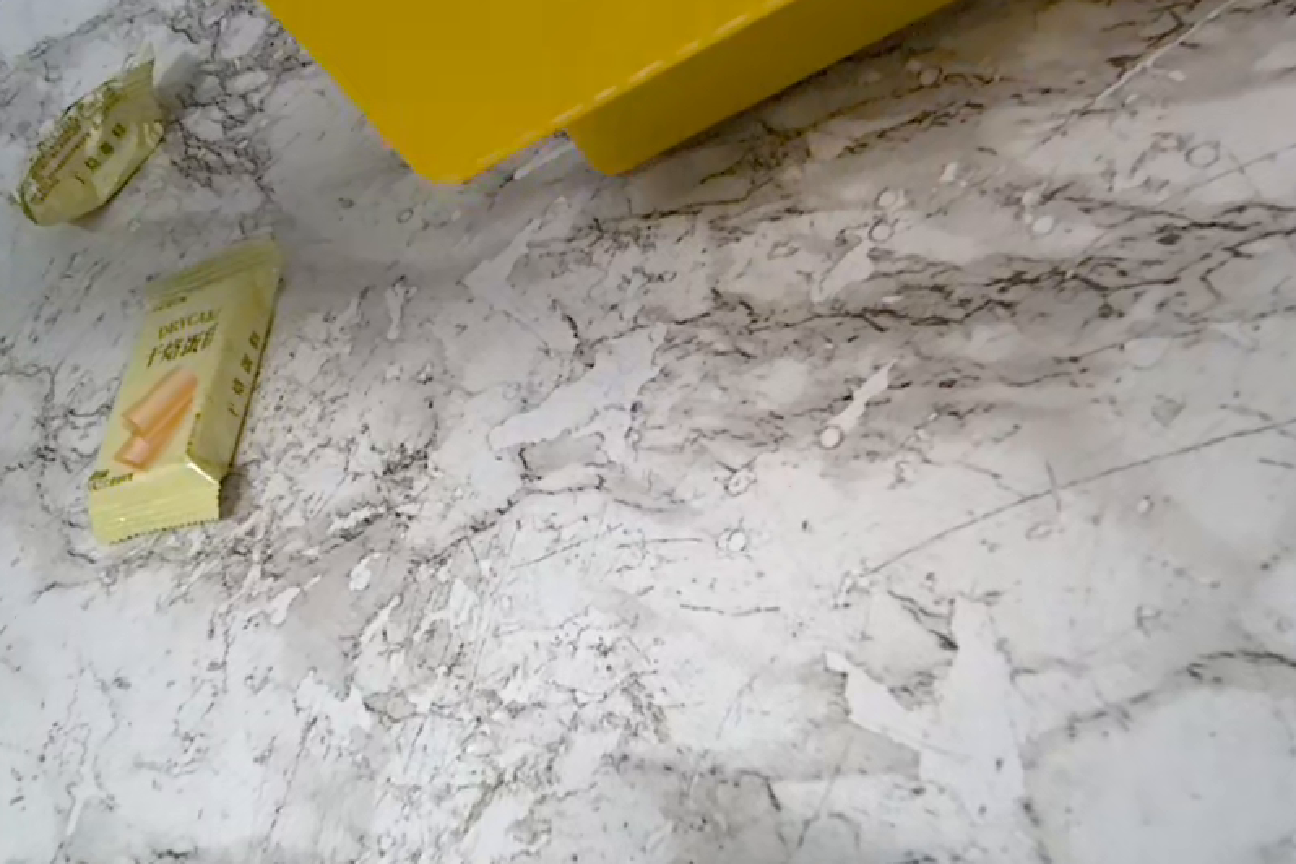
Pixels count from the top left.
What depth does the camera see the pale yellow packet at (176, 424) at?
31.9 centimetres
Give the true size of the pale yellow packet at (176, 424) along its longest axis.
9.0 centimetres
